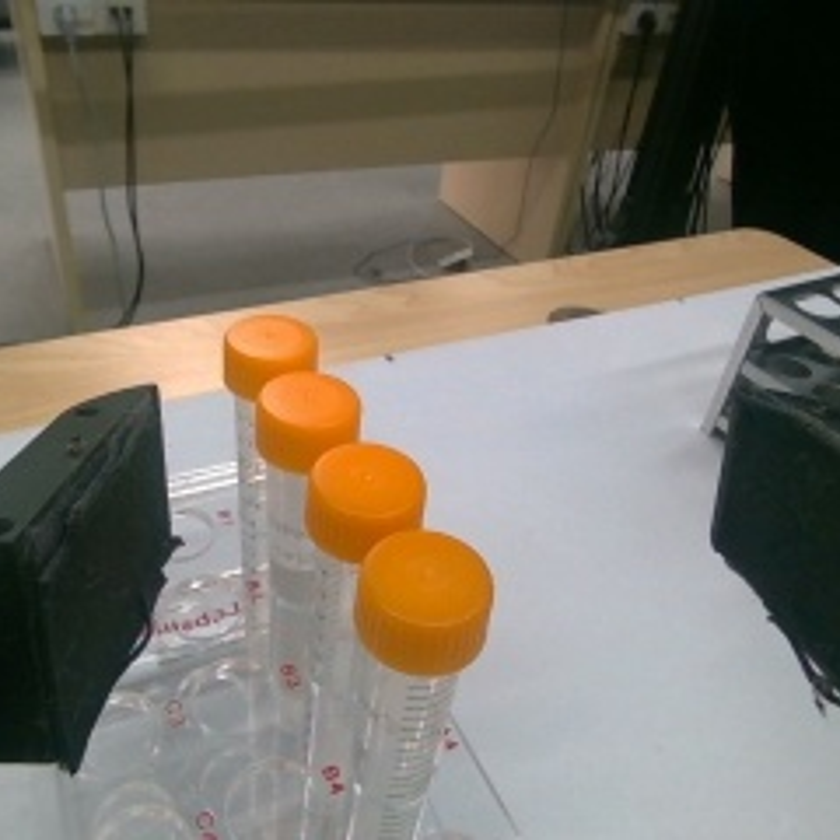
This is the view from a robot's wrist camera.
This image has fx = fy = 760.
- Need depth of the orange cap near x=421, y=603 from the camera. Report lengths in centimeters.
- ~11.3 centimeters
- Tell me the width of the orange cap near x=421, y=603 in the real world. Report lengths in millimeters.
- ~20 millimeters
